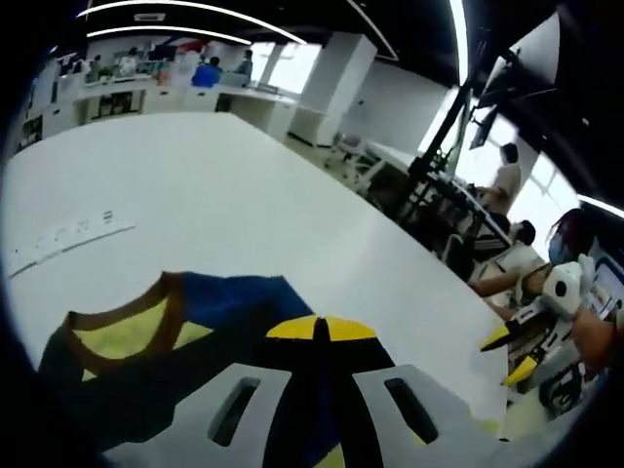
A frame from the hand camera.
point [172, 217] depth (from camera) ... 0.201 metres
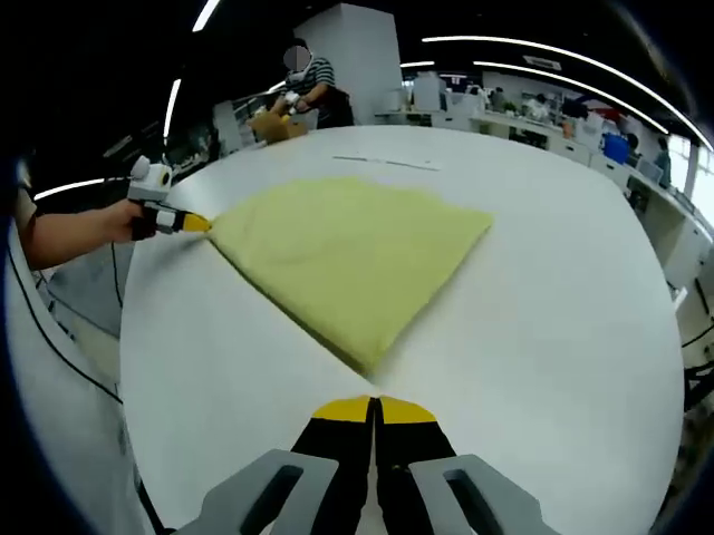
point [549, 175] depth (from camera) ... 0.359 metres
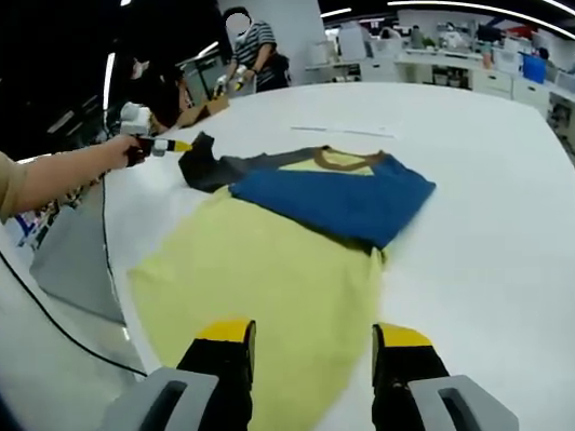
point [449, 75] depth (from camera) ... 2.706 metres
